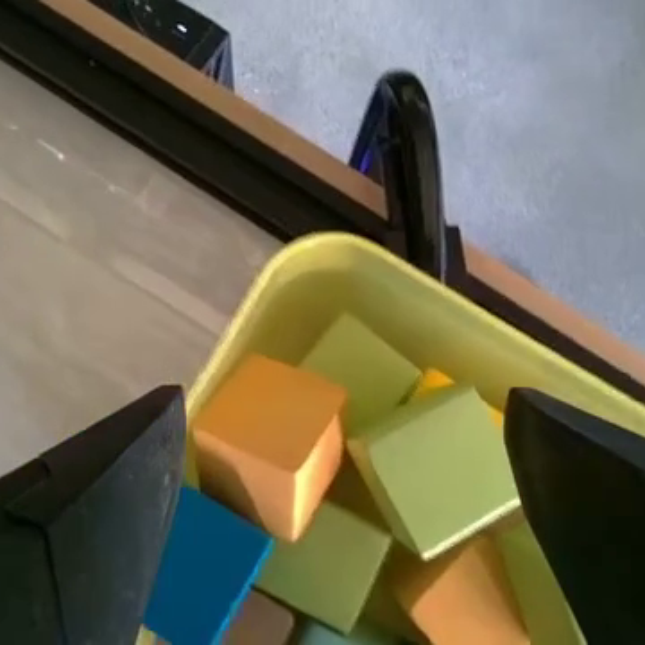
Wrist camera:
Would light from a torch held at the orange block near (x=269, y=427) have to travel left or right across the picture to reach the green block near (x=427, y=455)?
right
If the green block near (x=427, y=455) shifted slightly left in the frame, would the horizontal distance between the green block near (x=427, y=455) and the orange block near (x=269, y=427) shrink?
yes
